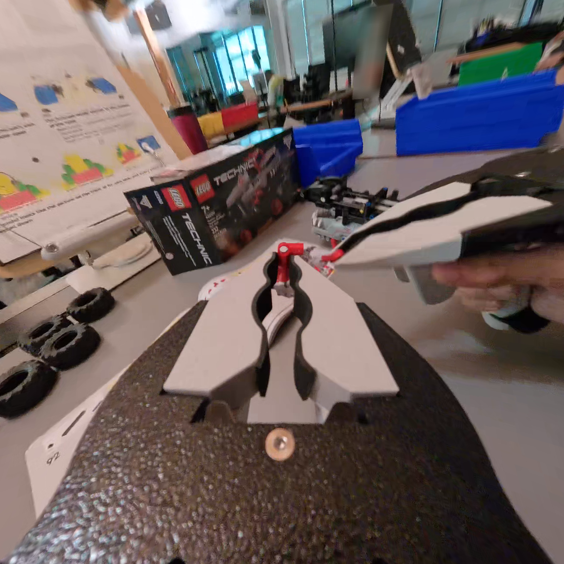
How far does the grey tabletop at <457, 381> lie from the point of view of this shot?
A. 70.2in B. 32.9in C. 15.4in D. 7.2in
D
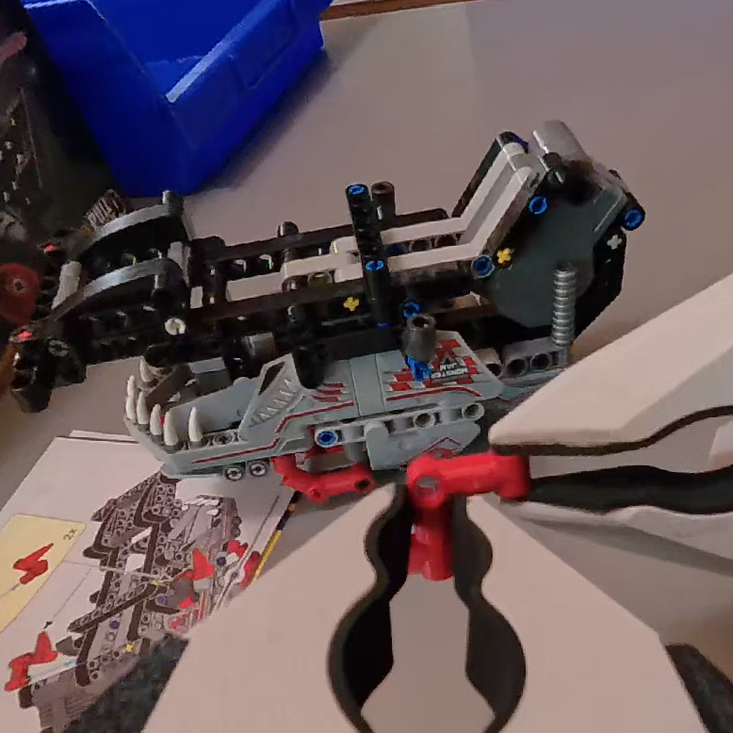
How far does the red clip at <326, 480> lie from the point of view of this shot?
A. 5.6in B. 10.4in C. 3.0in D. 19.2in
B
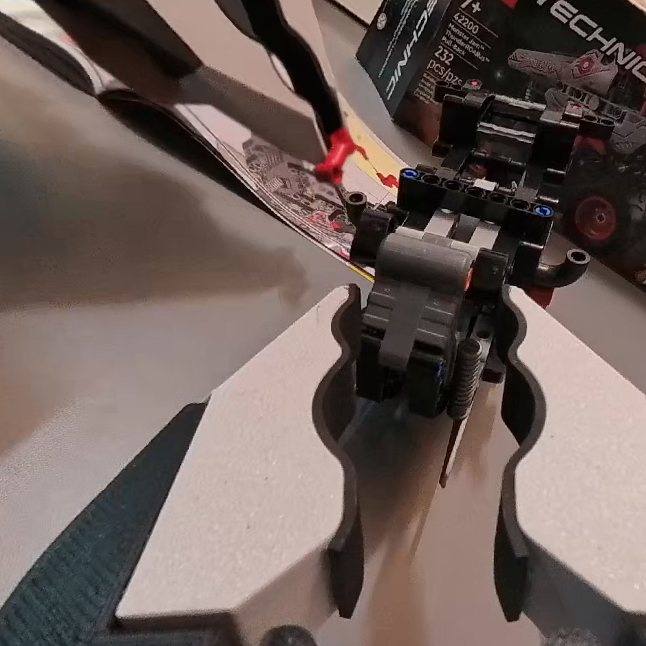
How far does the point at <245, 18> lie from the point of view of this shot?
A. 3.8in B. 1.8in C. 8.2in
C
